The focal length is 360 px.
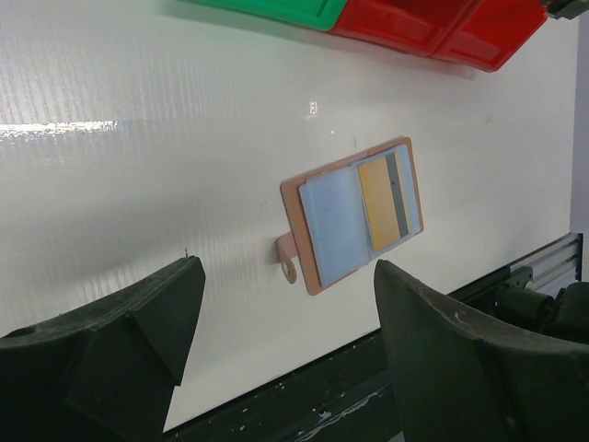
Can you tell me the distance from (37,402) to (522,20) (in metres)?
0.47

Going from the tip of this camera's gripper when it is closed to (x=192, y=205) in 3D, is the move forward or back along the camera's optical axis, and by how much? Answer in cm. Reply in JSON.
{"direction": "forward", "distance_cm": 10.6}

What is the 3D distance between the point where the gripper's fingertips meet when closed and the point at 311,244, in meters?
0.16

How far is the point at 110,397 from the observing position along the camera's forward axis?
0.08m

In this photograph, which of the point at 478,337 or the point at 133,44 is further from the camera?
the point at 133,44

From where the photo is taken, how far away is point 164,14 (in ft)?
0.76

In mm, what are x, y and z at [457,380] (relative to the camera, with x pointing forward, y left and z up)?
(68, -32, -30)

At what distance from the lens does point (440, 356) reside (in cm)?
7.7

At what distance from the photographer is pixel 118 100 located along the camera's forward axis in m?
0.22

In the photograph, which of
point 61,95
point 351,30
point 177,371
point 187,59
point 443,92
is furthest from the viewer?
point 443,92

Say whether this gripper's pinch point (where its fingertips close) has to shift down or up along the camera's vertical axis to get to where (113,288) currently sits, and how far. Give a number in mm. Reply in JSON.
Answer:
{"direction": "down", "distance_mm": 26}

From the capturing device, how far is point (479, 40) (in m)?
0.35

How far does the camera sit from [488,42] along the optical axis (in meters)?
0.36

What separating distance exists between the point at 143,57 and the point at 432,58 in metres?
0.30

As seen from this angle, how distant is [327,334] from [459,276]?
216mm

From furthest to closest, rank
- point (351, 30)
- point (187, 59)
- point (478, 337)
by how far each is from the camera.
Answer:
point (351, 30), point (187, 59), point (478, 337)

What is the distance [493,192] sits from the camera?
0.48 metres

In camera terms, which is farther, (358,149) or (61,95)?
(358,149)

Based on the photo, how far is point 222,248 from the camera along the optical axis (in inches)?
10.70

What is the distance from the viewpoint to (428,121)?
1.271 feet

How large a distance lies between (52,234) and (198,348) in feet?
0.41

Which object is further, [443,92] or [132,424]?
[443,92]

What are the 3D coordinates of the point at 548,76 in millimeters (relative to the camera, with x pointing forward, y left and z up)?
(536, -389, 224)

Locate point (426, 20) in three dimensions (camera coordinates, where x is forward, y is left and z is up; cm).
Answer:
(30.7, -11.5, 17.6)

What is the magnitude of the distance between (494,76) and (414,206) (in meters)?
0.22

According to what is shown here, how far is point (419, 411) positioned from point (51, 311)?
21.9 cm

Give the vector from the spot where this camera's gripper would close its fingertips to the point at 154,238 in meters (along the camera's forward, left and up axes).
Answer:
(0.095, 0.090, 0.007)
